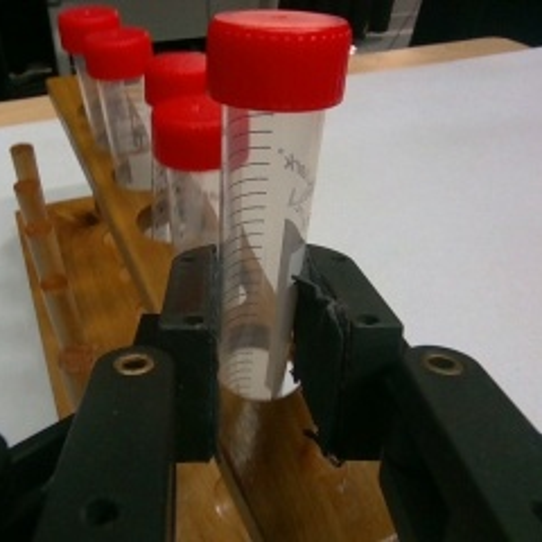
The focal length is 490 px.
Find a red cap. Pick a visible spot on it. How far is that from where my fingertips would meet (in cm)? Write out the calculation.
Where the fingertips would meet: at (254, 304), depth ~ 11.4 cm
Red cap: at (276, 50), depth ~ 6.4 cm
Ahead = object depth - fingertip depth = 6.4 - 11.4 = -5.0 cm
Right of the fingertips ~ -0.1 cm
Down from the fingertips ~ -3.6 cm
Distance = sqrt(ahead**2 + right**2 + down**2) = sqrt((-5.0)**2 + (-0.1)**2 + (-3.6)**2) = 6.2 cm
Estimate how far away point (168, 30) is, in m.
1.726
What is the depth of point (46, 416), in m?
0.198
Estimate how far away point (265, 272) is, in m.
0.083
